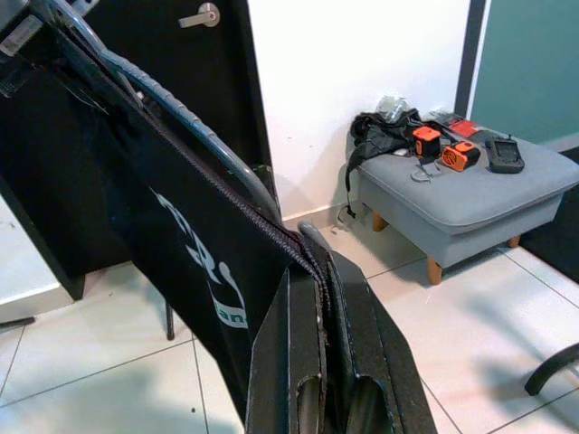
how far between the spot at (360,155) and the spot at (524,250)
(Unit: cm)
66.2 cm
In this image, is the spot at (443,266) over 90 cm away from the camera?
yes
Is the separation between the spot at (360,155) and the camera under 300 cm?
yes
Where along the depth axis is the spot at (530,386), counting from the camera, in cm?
87.4 cm
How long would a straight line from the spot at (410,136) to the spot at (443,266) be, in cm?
43.4 cm
